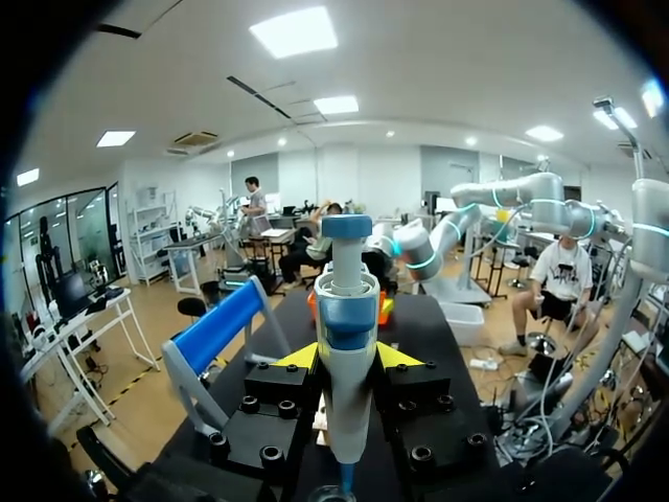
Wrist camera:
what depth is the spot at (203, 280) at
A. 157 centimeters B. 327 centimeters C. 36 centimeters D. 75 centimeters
B
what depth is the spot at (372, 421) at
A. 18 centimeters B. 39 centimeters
B
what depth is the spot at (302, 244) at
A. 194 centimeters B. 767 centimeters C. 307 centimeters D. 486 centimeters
C
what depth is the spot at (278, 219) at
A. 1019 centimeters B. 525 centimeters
B
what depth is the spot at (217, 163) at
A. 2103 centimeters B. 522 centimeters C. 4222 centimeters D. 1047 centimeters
B
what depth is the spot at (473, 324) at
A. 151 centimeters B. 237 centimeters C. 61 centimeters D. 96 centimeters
A
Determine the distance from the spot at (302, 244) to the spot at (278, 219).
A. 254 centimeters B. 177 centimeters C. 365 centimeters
A
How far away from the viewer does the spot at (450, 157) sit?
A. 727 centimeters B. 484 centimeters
B
